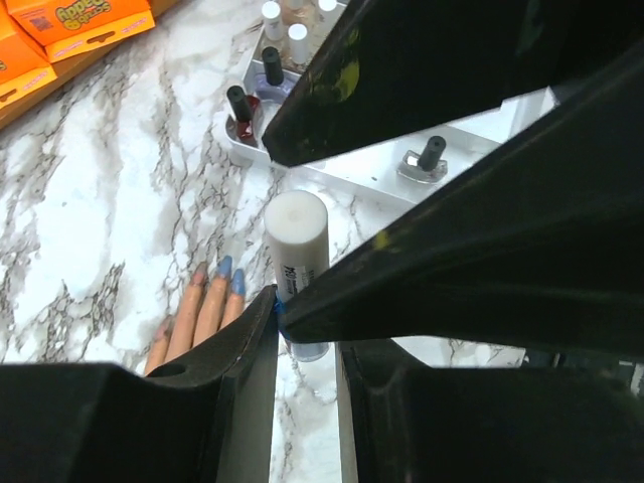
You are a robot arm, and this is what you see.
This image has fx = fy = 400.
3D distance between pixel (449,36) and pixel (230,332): 3.3 in.
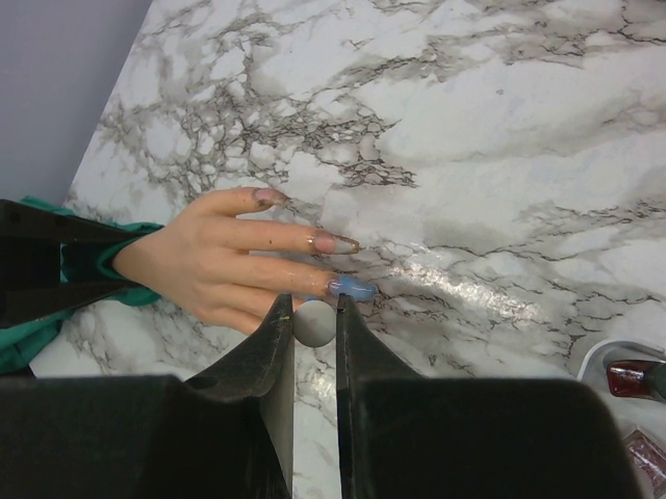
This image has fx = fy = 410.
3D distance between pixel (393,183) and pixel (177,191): 10.4 in.
